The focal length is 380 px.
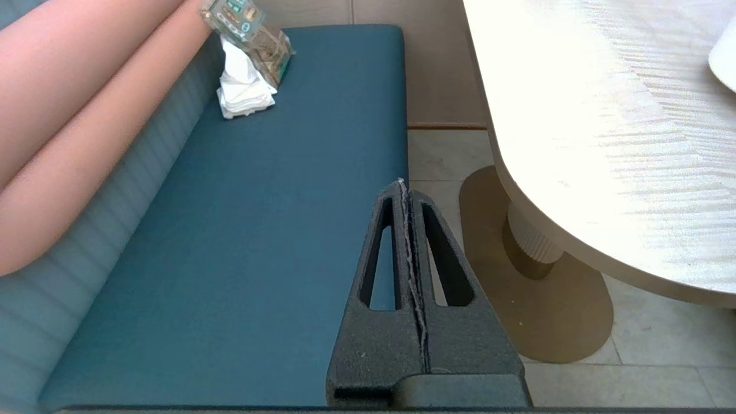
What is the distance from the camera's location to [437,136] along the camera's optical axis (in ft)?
5.501

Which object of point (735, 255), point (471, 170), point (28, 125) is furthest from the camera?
point (471, 170)

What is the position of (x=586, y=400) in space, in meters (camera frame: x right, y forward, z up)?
(0.550, 0.930, -0.487)

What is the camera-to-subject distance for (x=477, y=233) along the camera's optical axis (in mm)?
1264

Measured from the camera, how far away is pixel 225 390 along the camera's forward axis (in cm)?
52.3

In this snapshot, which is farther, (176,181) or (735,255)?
(176,181)

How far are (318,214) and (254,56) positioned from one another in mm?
510

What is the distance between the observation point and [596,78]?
45.7 centimetres

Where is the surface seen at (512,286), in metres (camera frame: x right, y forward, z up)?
(0.432, 1.119, -0.237)

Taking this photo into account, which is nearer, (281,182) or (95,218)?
(95,218)

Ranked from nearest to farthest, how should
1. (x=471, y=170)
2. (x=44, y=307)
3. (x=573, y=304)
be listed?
(x=44, y=307) → (x=573, y=304) → (x=471, y=170)

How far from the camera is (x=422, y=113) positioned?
1.656 m

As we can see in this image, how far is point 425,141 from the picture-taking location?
5.430ft

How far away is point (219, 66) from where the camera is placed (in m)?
1.059

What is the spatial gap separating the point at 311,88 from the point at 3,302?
0.781 metres

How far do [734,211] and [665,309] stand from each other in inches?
38.97

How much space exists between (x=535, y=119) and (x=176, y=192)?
70.7 cm

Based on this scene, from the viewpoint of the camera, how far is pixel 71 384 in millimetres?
546

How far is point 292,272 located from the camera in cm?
64.4

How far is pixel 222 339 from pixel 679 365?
1141mm

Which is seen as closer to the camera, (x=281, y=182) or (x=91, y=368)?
(x=91, y=368)

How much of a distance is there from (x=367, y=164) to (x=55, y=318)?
1.997ft

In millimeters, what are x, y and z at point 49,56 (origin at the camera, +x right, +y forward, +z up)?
(-442, 517, 208)
